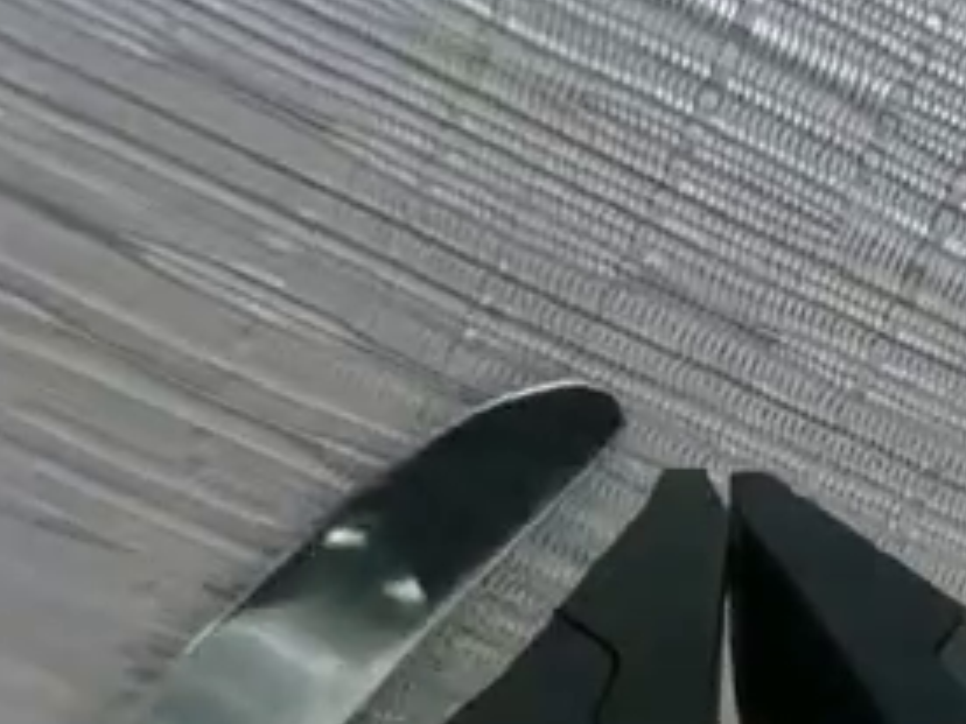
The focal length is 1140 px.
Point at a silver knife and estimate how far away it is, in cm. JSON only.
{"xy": [295, 655], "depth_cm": 13.1}
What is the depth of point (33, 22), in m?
0.119
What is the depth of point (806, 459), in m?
0.134
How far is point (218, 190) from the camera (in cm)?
12.3
